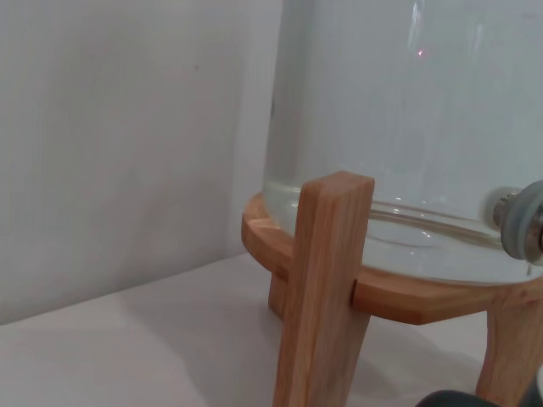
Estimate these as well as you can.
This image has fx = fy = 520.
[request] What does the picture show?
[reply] A clear glass container with a metal fitting near its base sits on a wooden stand, on a white surface against a pale wall.
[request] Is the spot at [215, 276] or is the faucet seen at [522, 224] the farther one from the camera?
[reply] the spot at [215, 276]
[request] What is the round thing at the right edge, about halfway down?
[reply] It is a metal fitting on the glass container, which looks like part of a tap.
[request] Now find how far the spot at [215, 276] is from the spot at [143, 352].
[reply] approx. 11.6 centimetres
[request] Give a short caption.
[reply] A clear glass dispenser on a wooden stand.
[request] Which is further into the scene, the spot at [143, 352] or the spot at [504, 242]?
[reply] the spot at [143, 352]
